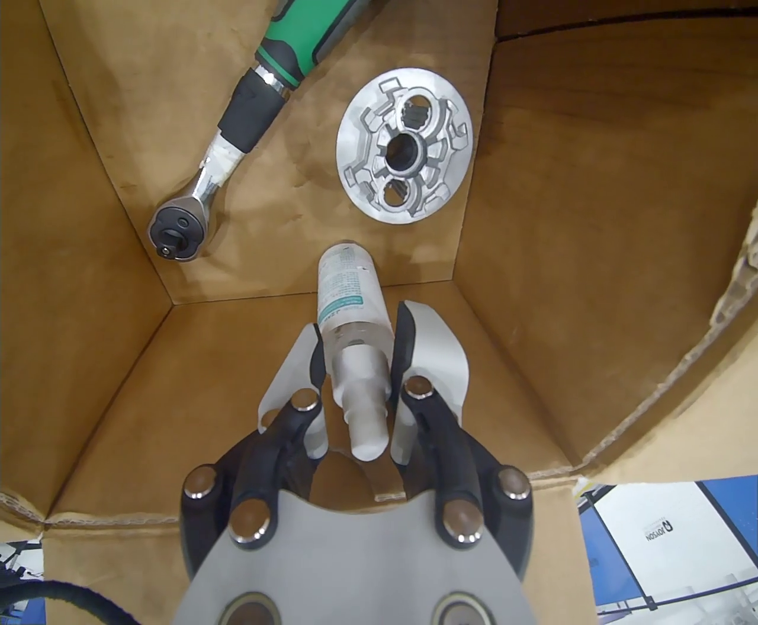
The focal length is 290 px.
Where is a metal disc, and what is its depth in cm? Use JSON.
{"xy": [406, 131], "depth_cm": 11.2}
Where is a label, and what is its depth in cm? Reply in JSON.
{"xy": [348, 283], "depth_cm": 15.2}
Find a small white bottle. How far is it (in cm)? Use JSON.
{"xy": [353, 319], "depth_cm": 12.3}
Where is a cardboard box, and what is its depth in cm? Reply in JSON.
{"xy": [609, 200], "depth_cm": 9.1}
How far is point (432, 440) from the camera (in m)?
0.074
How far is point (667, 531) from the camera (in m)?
2.062
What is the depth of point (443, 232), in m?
0.201
